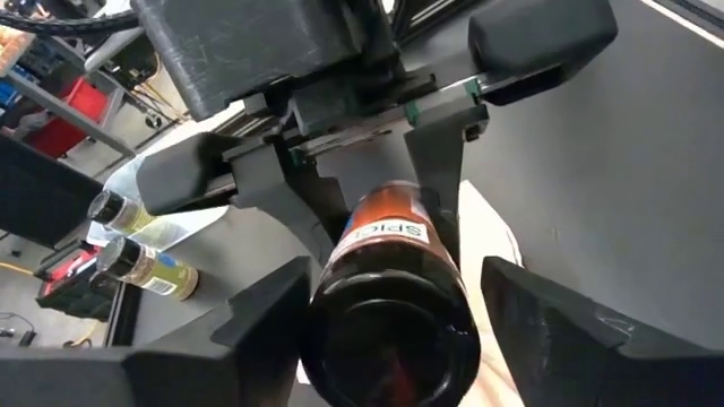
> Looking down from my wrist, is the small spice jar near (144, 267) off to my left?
yes
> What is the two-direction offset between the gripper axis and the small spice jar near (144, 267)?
10.4 in left and 6.0 in down
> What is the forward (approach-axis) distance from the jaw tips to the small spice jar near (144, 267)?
10.6 in
